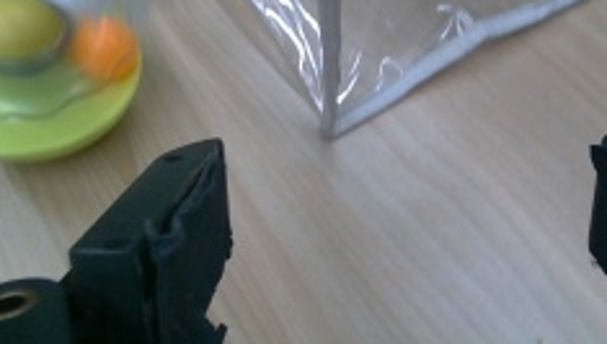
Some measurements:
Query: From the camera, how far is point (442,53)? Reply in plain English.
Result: The camera depth at point (442,53) is 285 mm.
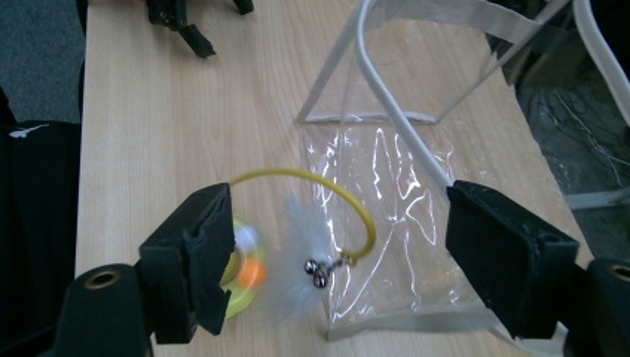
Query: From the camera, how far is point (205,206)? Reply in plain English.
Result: The camera depth at point (205,206) is 82 mm.
